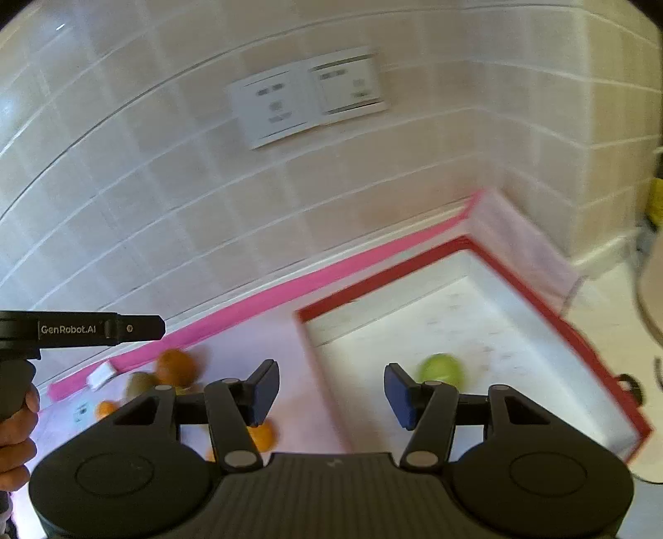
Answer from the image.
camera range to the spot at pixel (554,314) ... 239mm.
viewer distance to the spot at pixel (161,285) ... 407mm.
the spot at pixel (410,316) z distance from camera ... 367mm.
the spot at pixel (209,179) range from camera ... 339mm.
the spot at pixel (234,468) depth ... 53mm.
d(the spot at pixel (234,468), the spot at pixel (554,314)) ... 294mm.
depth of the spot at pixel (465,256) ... 358mm.
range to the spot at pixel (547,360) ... 266mm.
